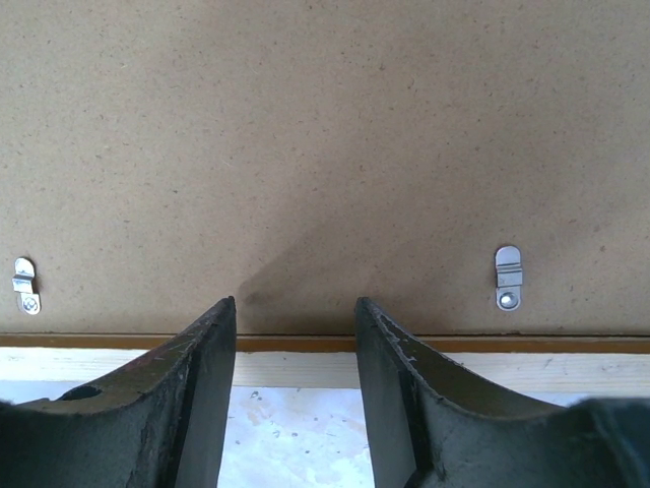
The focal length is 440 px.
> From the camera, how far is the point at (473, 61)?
123mm from the camera.
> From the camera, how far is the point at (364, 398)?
124mm from the camera.
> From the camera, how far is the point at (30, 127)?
139mm from the camera.
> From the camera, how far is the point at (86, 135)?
138mm from the camera.
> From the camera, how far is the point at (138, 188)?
143mm from the camera.
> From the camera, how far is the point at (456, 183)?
135mm from the camera.
